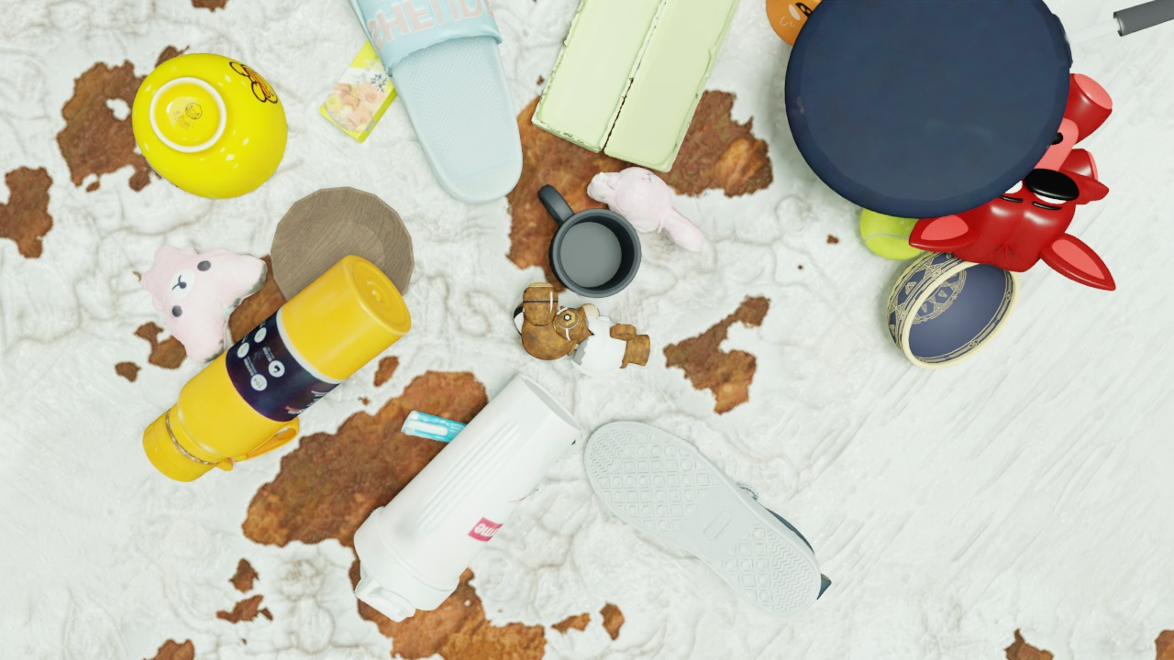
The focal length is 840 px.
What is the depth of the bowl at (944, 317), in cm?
73.4
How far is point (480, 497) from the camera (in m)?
0.646
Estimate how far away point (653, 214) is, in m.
0.689
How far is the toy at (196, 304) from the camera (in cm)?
69.4
